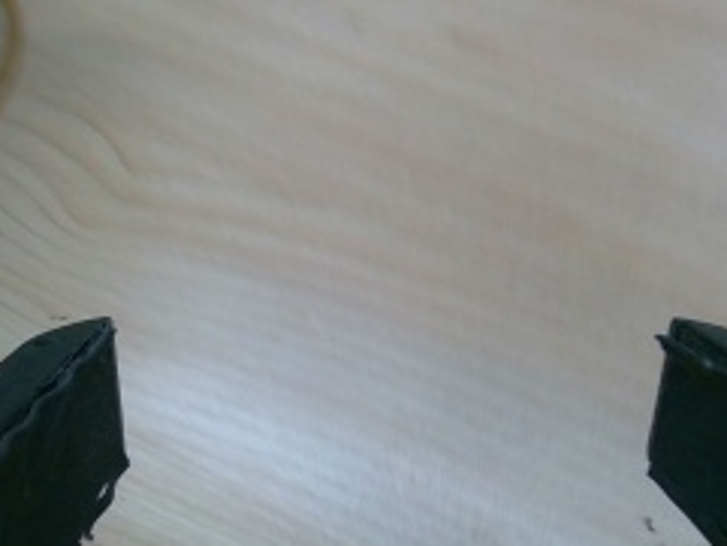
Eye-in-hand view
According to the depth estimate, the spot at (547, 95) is 24 centimetres from the camera.
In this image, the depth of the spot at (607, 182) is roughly 22 centimetres.
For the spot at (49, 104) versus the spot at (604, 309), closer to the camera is the spot at (604, 309).
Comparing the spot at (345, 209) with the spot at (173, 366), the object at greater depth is the spot at (345, 209).
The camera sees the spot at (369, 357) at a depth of 19 centimetres.
